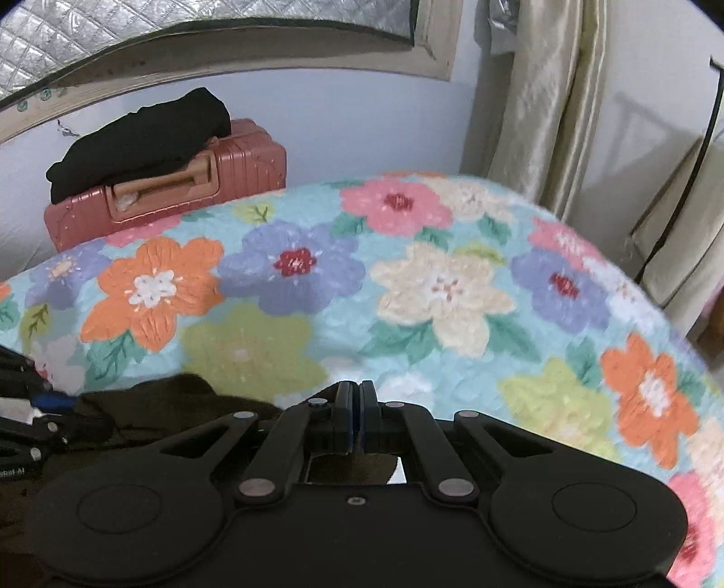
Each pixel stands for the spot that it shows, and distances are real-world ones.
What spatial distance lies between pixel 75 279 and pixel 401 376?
39.3 centimetres

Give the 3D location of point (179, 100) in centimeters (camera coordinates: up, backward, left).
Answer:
(38.2, -46.1, 31.7)

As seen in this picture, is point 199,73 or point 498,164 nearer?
point 199,73

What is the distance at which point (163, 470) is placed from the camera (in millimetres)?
58

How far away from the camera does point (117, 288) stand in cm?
30.3

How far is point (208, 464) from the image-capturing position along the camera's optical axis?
6.2 cm

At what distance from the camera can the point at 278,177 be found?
51.8 cm

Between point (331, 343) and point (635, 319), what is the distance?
1.356 ft

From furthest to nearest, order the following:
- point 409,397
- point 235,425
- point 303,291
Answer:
1. point 303,291
2. point 409,397
3. point 235,425

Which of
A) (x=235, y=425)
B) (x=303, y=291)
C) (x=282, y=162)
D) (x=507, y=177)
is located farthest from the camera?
(x=507, y=177)

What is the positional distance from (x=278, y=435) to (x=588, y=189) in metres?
1.243

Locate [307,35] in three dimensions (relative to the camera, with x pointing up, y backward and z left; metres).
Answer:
(0.631, -0.572, 0.109)

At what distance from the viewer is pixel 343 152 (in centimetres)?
85.0

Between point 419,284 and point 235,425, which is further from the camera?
point 419,284

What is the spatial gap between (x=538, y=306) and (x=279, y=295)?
282 millimetres

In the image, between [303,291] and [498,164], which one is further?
[498,164]

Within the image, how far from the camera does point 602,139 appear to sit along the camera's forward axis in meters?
0.776

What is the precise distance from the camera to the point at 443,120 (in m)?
0.924

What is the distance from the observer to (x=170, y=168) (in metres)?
0.420

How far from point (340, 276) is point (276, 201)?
0.175 m

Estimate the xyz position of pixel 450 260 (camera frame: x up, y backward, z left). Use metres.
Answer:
(0.060, -0.383, -0.113)

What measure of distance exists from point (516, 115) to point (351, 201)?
61.8cm

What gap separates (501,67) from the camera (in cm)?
78.2
